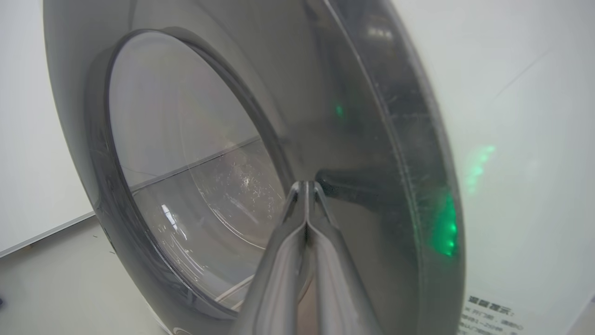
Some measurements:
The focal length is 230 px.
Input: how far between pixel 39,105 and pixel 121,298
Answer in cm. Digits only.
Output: 60.7
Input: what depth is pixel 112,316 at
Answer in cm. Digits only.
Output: 56.0
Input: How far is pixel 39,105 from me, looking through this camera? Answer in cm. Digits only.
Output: 63.4
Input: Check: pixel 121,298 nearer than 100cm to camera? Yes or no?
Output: Yes.
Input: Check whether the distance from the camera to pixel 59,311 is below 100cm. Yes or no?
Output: Yes.
